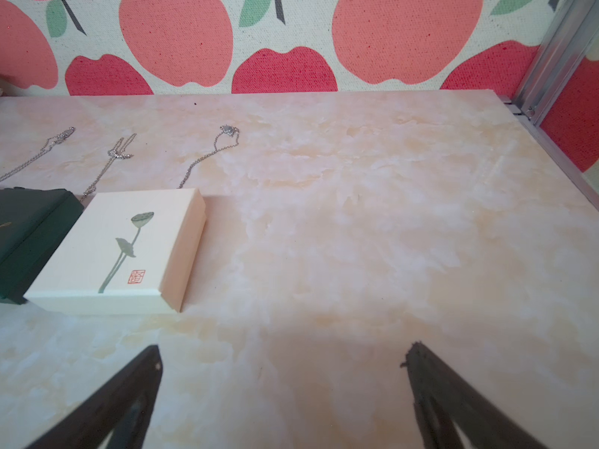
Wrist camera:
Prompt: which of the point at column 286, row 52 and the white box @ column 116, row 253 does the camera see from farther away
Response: That's the point at column 286, row 52.

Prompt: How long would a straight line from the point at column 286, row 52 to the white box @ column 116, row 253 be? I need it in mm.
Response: About 371 mm.

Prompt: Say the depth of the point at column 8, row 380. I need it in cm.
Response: It's 14.5 cm away.

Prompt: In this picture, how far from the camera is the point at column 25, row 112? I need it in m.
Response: The camera is 0.385 m from the point at column 25, row 112.

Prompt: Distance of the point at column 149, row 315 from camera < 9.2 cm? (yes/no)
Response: No.

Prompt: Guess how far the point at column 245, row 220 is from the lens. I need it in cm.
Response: About 22.1 cm.

